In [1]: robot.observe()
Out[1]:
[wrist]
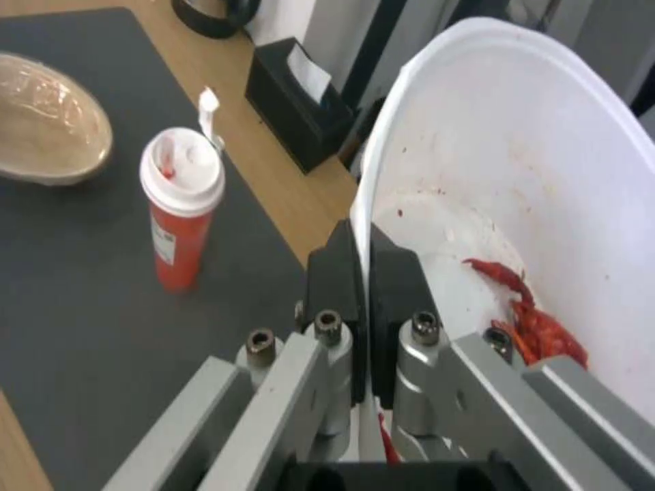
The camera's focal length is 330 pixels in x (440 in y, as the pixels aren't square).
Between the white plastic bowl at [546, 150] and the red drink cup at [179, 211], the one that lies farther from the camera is the red drink cup.
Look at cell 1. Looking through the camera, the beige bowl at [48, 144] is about 0.478m away.
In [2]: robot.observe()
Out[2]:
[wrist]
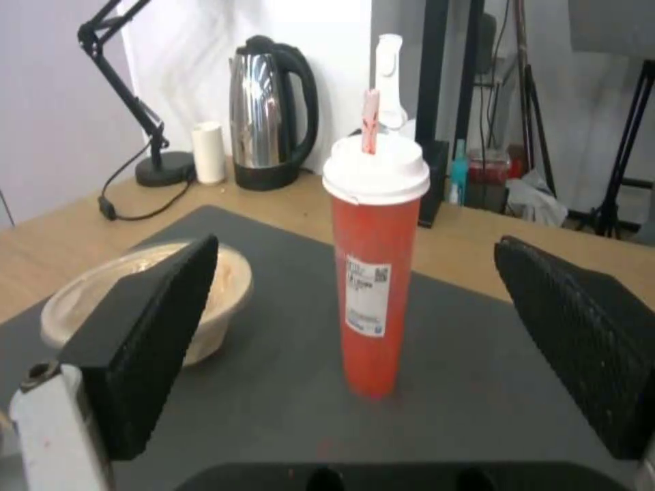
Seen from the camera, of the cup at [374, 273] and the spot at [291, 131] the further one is the spot at [291, 131].
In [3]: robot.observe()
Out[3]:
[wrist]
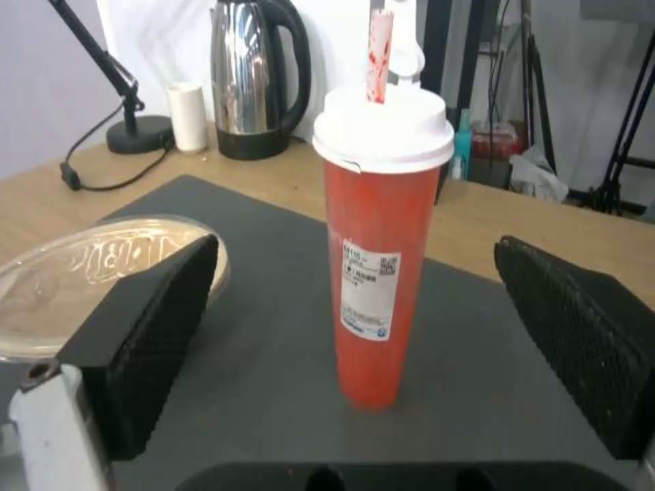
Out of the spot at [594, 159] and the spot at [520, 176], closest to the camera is the spot at [520, 176].
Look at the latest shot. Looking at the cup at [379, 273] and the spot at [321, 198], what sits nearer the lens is the cup at [379, 273].
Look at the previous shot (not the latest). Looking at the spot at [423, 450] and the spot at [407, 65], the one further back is the spot at [407, 65].
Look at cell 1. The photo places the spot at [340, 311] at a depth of 0.094m.
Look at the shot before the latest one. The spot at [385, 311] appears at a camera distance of 0.293m.
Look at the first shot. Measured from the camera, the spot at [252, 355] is 0.087m away.
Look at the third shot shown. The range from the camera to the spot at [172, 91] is 0.674m.
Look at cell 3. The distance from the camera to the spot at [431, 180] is 0.195m.
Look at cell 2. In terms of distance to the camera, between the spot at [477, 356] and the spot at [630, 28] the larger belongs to the spot at [630, 28].
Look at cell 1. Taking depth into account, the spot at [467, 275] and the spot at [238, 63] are 0.727m apart.
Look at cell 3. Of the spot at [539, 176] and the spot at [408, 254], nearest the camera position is the spot at [408, 254].
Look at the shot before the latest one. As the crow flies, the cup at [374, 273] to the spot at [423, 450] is 0.132m.
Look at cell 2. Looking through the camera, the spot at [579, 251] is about 0.544m away.
